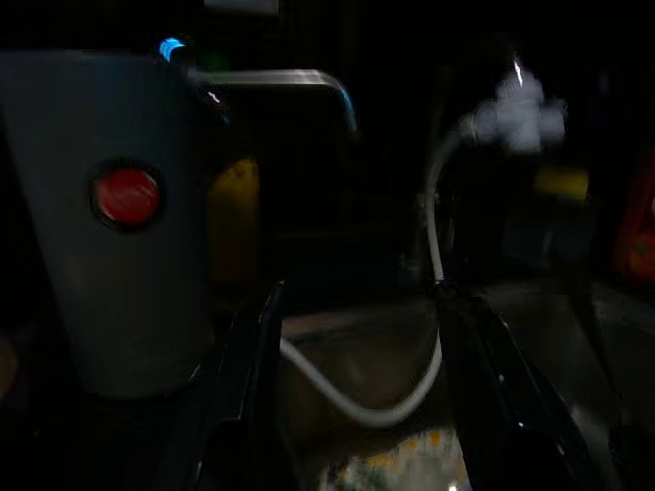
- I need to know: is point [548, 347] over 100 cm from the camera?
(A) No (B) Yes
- (A)
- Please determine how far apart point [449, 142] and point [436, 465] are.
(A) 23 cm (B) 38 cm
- (B)
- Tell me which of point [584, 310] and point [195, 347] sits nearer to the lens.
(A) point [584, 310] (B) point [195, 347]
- (B)
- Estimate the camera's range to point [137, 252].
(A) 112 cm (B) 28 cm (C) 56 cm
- (B)
